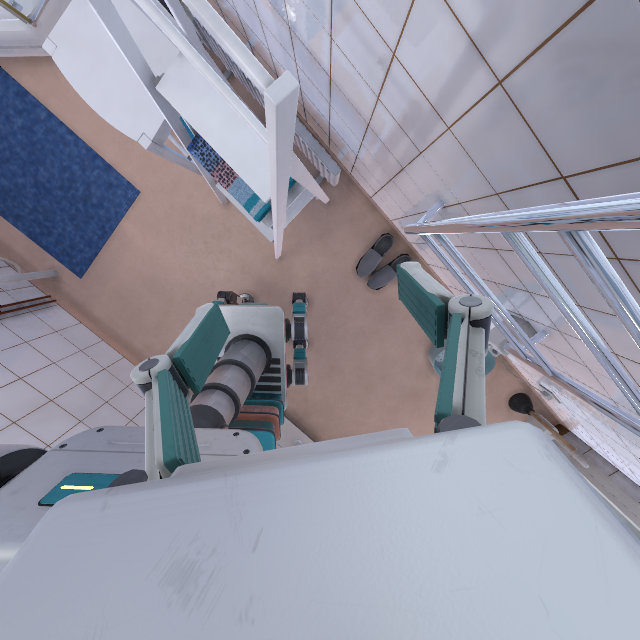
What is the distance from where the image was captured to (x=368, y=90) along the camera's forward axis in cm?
62.2

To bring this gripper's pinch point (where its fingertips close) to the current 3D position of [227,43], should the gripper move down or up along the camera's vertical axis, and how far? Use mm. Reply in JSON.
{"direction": "up", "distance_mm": 230}

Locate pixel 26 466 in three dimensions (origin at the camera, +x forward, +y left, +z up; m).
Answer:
(0.502, 0.538, -0.269)

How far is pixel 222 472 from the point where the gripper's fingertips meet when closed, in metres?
0.126

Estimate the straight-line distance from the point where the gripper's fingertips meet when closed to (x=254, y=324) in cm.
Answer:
95.3

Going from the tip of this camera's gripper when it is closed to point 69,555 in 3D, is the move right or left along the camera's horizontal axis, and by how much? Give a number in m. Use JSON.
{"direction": "left", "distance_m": 0.034}

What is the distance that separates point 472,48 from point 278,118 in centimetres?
28.7

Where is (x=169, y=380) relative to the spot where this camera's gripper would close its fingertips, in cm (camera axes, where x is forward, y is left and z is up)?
(-5.6, 5.7, -3.4)

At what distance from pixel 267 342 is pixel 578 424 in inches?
64.98

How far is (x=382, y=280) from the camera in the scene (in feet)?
4.968

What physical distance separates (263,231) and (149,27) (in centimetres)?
66.5

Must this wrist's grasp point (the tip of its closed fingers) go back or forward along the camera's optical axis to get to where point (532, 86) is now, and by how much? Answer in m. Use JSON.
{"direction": "forward", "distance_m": 0.146}

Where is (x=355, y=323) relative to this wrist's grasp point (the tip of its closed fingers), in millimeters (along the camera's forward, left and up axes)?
(1488, -222, -30)

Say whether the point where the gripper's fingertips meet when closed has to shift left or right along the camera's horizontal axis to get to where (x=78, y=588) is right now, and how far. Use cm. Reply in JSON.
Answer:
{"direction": "left", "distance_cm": 2.9}

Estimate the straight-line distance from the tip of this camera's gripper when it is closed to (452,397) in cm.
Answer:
10.9

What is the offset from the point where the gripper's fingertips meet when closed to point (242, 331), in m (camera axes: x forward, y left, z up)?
(0.929, 0.305, -0.055)

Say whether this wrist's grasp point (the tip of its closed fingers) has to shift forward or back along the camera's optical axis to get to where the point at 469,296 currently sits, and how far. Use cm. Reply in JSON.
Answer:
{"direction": "back", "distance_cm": 5.4}

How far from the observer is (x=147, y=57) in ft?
2.651

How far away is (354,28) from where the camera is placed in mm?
499

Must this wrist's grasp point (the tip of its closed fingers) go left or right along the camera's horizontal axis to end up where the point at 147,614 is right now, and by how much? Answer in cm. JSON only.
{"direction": "left", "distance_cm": 1.6}
